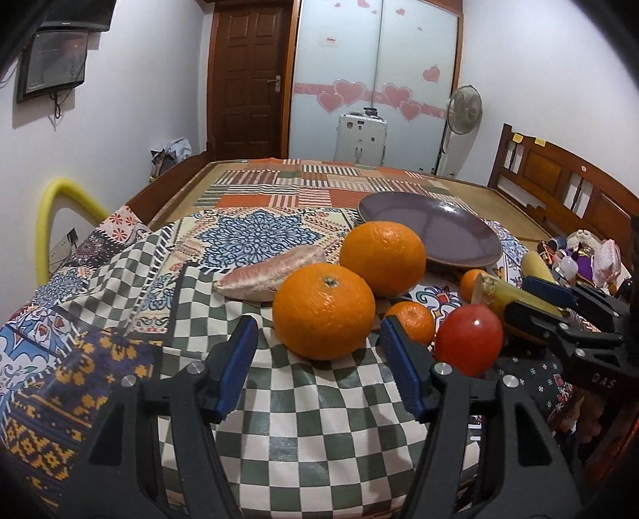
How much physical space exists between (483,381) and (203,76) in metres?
3.030

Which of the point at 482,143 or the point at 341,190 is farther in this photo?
the point at 482,143

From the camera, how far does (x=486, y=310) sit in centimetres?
13.0

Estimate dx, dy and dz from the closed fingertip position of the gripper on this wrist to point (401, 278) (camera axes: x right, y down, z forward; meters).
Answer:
(0.057, -0.020, 0.033)

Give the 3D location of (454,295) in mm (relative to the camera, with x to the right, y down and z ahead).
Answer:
(127, 36, 207)

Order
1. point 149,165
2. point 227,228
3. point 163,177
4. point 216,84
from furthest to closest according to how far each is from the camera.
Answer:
1. point 216,84
2. point 149,165
3. point 163,177
4. point 227,228

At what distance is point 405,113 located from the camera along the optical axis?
1835 mm

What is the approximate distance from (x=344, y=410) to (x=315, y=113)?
216.1 cm

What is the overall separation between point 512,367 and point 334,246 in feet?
0.692

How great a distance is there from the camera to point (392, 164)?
2.118 m

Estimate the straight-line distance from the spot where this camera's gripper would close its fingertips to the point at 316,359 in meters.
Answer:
0.025

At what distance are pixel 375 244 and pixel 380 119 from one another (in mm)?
1784

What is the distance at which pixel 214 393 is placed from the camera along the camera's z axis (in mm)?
66

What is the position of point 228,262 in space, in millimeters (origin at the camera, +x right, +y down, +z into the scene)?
(-89, 5, 227)

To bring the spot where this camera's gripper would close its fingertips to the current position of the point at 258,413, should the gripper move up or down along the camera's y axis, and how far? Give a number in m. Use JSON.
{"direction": "down", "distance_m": 0.052}

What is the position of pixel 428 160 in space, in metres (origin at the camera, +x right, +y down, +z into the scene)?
(1.052, -0.942, 2.088)

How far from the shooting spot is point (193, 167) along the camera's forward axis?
3.120 ft

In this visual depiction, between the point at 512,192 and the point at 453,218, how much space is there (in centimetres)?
151.5

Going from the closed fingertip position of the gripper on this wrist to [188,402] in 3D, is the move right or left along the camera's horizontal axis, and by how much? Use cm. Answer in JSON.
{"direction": "left", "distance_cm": 3.9}

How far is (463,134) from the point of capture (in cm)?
163.4

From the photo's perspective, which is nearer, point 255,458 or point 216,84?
point 255,458

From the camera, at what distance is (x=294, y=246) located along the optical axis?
256 millimetres

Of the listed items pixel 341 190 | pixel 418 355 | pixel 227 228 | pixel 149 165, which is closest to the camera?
pixel 418 355

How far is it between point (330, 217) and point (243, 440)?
0.272 metres

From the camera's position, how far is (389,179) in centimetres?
114.5

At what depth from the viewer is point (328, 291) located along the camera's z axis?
134mm

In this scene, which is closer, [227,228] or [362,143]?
[227,228]
